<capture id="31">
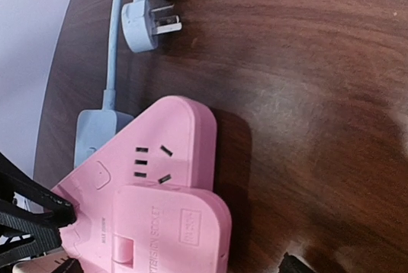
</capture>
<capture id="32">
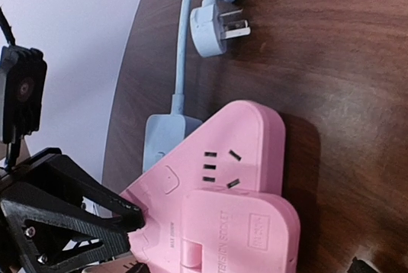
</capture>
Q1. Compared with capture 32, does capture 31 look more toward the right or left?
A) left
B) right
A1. B) right

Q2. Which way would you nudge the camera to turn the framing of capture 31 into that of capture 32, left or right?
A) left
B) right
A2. A) left

